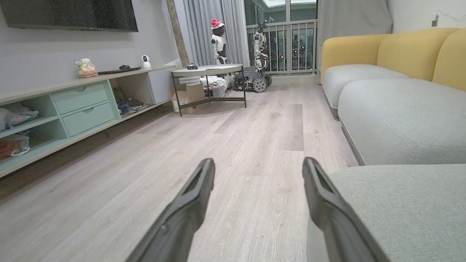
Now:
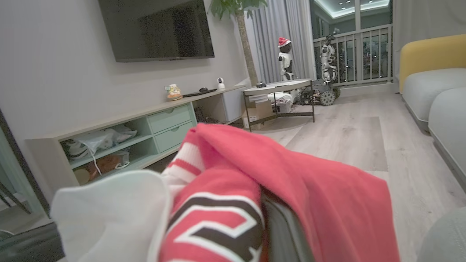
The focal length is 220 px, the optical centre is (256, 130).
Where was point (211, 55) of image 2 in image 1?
[134, 29]
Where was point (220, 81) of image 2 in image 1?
[145, 59]
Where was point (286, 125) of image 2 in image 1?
[219, 109]
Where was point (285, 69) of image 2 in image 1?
[218, 52]
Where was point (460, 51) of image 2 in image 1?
[367, 50]
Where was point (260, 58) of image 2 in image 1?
[192, 39]
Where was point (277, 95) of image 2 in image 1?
[210, 79]
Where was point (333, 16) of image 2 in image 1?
[268, 5]
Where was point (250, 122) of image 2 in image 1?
[180, 106]
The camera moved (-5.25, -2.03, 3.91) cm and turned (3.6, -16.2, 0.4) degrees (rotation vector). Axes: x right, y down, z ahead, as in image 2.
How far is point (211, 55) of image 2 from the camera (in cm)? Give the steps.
Same point in image 1: (134, 29)
Lens distortion: small
Without the rotation = (134, 29) rotated by (-3.6, 16.2, -0.4) degrees = (207, 55)
Shift in x = 207 - 211 = -4 px, too small to triangulate
Estimated depth ~ 257.9 cm
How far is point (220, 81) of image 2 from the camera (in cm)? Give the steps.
Same point in image 1: (145, 59)
Lens distortion: small
Without the rotation = (145, 59) rotated by (-3.6, 16.2, -0.4) degrees = (216, 80)
Shift in x = 216 - 220 = -4 px, too small to triangulate
Estimated depth ~ 269.0 cm
